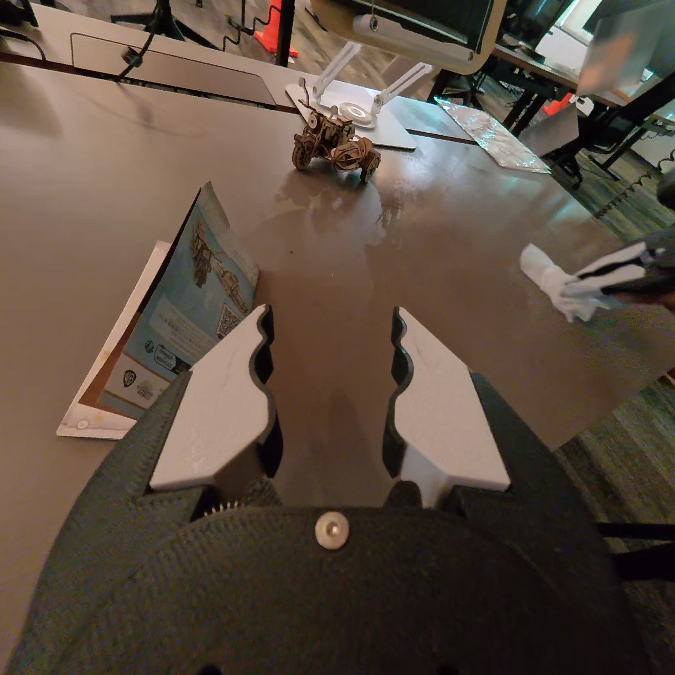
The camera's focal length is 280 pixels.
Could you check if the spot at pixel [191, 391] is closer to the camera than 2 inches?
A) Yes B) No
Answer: B
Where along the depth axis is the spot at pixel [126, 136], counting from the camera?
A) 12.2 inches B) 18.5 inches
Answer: A
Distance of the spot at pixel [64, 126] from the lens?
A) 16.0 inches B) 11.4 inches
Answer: B
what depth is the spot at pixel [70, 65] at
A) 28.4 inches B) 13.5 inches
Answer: B
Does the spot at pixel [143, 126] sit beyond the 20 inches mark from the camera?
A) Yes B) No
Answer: B
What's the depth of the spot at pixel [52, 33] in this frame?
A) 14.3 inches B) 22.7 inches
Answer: A
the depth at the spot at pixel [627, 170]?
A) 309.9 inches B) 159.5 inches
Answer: B
